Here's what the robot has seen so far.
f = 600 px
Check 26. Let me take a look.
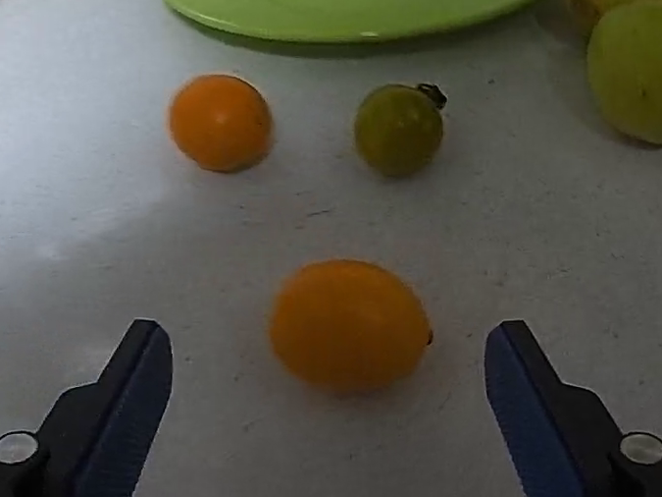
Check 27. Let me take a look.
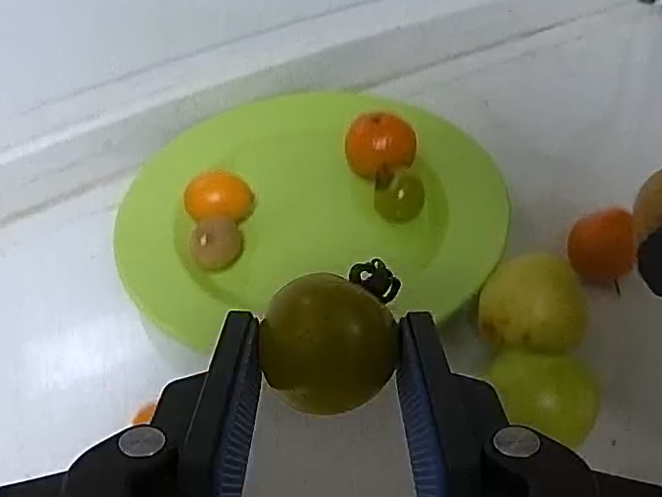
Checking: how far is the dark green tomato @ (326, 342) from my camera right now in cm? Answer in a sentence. It's 10.6 centimeters away.
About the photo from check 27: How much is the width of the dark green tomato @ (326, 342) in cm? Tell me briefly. 2.6 centimeters, roughly.
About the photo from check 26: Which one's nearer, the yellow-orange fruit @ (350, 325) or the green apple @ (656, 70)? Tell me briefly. the yellow-orange fruit
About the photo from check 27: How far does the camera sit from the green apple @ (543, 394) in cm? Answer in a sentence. The depth is 20.0 centimeters.
